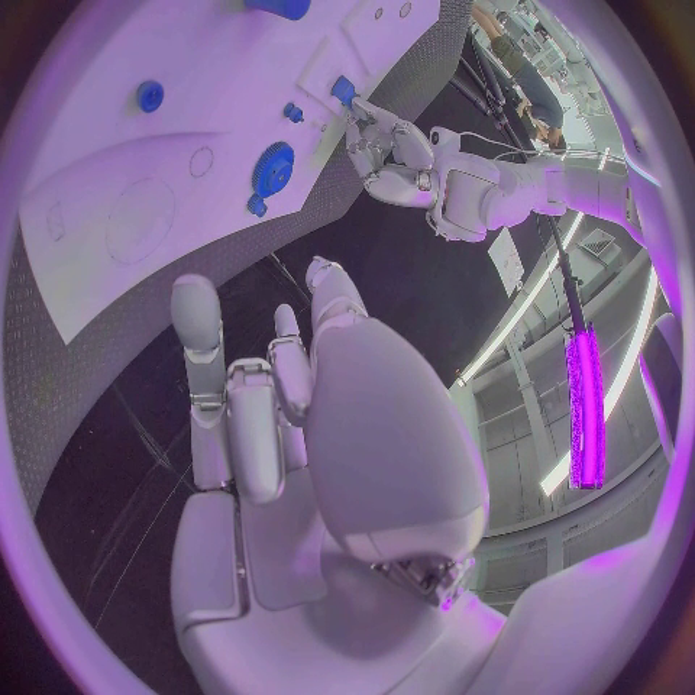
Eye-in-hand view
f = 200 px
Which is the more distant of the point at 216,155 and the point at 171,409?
The point at 171,409 is the farther one.
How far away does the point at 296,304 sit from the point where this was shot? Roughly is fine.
Looks like 0.94 meters.
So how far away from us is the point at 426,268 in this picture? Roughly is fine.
Roughly 1.02 meters from the viewpoint.
